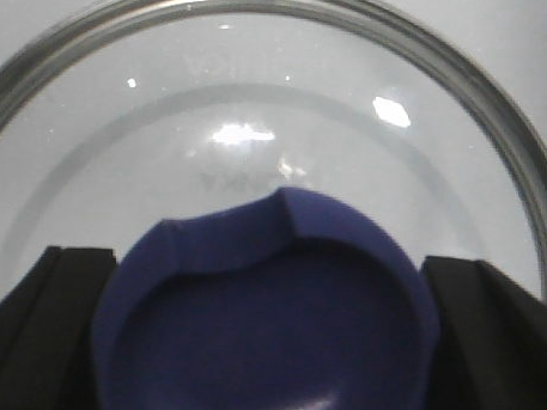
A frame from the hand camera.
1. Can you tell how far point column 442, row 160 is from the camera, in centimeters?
19.6 centimeters
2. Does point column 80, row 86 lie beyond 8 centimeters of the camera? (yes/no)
Yes
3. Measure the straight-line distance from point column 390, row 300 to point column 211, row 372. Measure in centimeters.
2.8 centimeters
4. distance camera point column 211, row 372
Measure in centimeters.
8.7 centimeters
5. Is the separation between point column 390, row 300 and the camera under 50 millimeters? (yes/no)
No
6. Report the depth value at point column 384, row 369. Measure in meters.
0.089 meters
